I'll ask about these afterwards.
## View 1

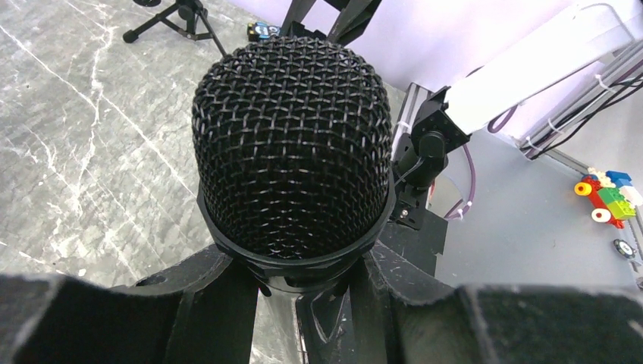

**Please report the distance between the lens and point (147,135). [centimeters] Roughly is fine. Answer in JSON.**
{"estimate_cm": 44}

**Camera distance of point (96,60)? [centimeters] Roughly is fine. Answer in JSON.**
{"estimate_cm": 49}

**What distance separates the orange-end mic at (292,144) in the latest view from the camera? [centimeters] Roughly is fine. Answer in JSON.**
{"estimate_cm": 6}

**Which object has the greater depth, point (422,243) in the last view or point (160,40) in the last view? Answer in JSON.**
{"estimate": "point (160,40) in the last view"}

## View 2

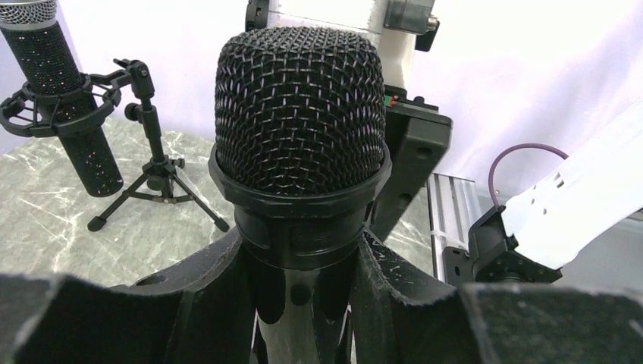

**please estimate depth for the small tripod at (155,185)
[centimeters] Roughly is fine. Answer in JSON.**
{"estimate_cm": 43}

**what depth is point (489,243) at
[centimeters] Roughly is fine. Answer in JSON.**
{"estimate_cm": 34}

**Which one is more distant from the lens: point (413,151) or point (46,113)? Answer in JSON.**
{"estimate": "point (46,113)"}

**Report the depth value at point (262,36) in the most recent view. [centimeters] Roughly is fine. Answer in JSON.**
{"estimate_cm": 8}

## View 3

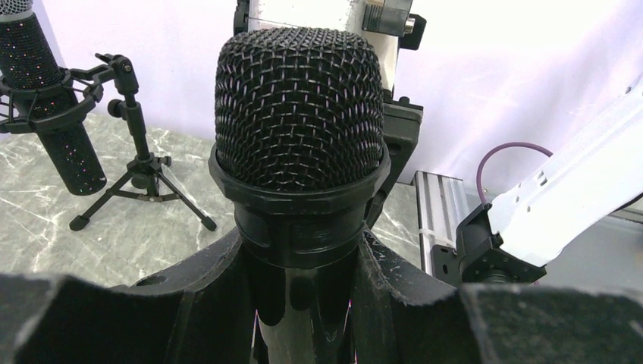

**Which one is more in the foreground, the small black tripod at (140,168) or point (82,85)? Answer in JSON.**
{"estimate": "point (82,85)"}

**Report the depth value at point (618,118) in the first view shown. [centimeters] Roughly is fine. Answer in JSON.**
{"estimate_cm": 67}

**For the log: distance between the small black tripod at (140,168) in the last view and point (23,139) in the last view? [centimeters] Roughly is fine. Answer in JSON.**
{"estimate_cm": 30}

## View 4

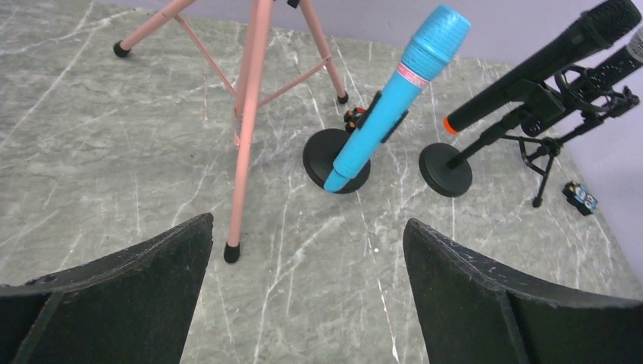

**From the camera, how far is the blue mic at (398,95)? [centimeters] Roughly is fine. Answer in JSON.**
{"estimate_cm": 33}

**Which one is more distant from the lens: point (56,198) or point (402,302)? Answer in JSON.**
{"estimate": "point (402,302)"}

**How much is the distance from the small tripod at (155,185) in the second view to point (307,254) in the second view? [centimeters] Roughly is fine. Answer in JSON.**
{"estimate_cm": 40}

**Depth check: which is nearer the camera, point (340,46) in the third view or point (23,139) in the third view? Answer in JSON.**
{"estimate": "point (340,46) in the third view"}

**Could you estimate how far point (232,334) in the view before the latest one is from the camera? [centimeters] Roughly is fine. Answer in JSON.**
{"estimate_cm": 10}

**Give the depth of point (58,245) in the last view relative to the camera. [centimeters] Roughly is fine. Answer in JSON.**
{"estimate_cm": 37}

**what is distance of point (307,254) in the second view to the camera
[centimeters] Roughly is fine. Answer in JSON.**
{"estimate_cm": 9}

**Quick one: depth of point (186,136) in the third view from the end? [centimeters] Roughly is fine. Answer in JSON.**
{"estimate_cm": 63}

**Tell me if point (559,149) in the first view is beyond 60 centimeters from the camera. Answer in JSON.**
{"estimate": true}

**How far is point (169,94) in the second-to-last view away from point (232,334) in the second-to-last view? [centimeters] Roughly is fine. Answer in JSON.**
{"estimate_cm": 63}

